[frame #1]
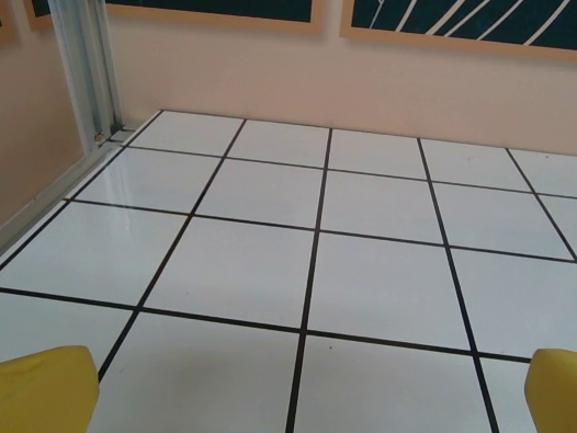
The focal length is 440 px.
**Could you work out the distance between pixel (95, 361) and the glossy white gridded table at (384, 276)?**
18.3cm

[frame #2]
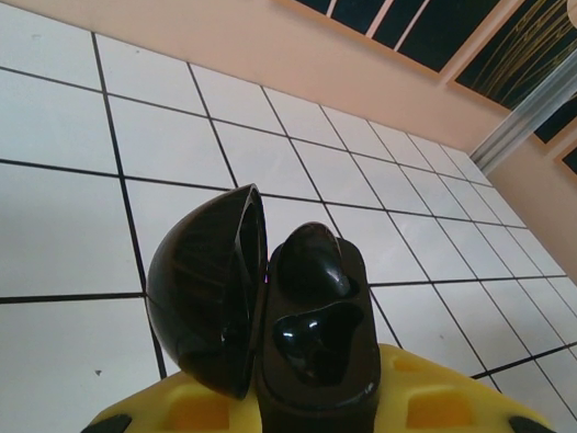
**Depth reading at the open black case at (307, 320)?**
7.5cm

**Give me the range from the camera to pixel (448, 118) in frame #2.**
75.0cm

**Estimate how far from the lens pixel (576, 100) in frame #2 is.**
75.8cm

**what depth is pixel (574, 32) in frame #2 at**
69.2cm

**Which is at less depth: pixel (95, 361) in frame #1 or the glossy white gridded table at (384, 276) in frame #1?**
pixel (95, 361) in frame #1

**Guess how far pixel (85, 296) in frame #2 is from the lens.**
24.4cm

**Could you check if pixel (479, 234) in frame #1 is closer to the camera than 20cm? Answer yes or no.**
no

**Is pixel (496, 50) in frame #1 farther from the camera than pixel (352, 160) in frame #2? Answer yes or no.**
no

